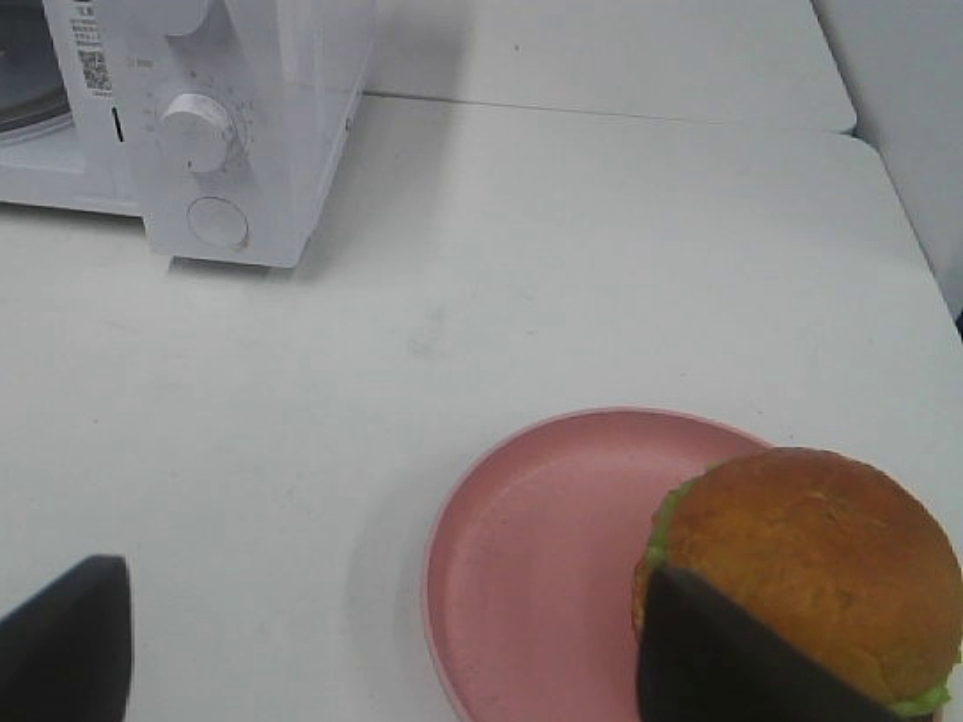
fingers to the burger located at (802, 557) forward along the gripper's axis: 6.2 inches
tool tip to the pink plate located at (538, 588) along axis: 9.1 inches
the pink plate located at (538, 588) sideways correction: Right by 2.6 inches
